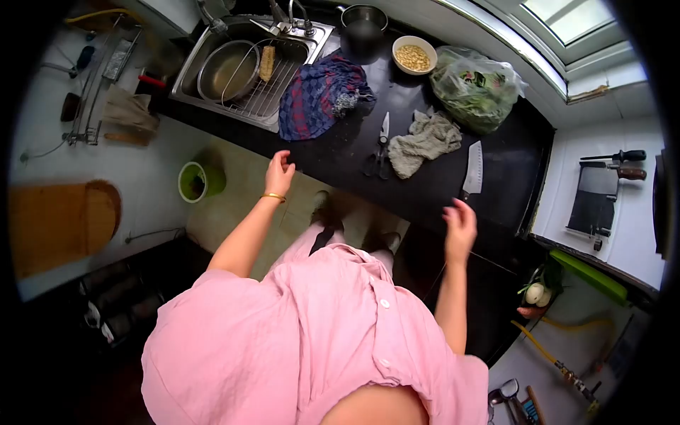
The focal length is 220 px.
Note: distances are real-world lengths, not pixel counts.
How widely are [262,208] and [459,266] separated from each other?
1.416 ft

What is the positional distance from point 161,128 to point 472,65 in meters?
1.223

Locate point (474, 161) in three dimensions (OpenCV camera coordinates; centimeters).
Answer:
(42.0, -13.4, 57.3)

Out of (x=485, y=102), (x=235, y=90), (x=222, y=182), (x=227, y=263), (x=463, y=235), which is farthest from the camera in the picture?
(x=222, y=182)

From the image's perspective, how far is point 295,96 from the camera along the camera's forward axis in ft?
1.906

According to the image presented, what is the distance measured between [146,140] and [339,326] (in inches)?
45.35

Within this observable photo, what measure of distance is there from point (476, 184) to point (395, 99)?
1.292m

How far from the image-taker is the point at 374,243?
1296 millimetres

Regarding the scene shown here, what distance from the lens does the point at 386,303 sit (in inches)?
9.66

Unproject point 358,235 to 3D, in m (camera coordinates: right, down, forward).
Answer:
(0.116, 0.190, 1.320)

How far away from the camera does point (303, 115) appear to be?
588 mm

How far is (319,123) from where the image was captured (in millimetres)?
590

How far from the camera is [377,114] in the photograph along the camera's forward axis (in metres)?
0.581

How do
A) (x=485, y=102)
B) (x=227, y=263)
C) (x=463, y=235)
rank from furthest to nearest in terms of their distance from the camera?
(x=485, y=102) > (x=463, y=235) > (x=227, y=263)

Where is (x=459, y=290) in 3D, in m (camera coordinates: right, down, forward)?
(0.247, 0.176, 0.372)

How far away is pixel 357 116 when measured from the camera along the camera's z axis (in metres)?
0.585

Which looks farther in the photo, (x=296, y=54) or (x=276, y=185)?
(x=296, y=54)

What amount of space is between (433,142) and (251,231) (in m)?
0.508

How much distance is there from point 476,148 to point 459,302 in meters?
0.470

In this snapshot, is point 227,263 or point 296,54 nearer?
point 227,263

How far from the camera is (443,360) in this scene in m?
0.197

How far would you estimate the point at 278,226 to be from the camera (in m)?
1.369
